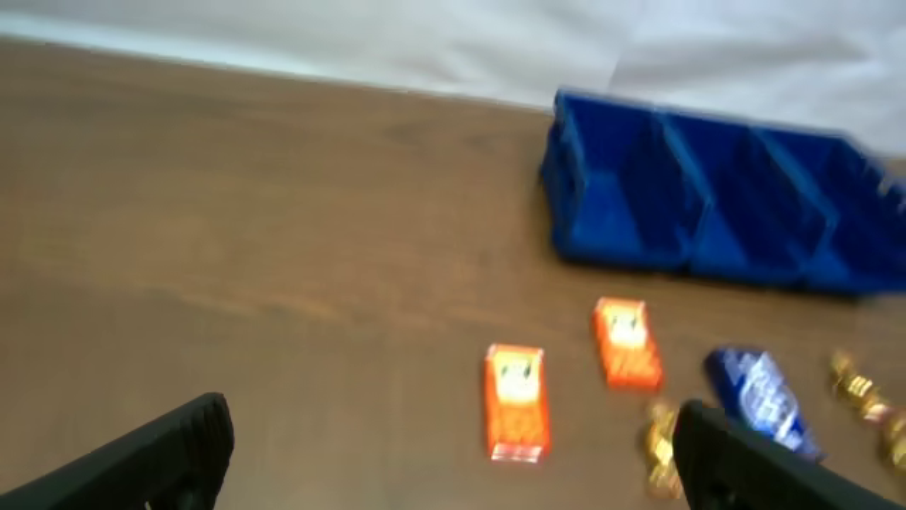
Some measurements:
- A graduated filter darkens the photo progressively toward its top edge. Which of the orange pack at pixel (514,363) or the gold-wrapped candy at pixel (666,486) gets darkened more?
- The orange pack.
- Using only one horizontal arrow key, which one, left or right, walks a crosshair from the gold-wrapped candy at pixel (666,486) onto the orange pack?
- Left.
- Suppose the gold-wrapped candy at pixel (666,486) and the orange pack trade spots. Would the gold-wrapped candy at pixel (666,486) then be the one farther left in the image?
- Yes.
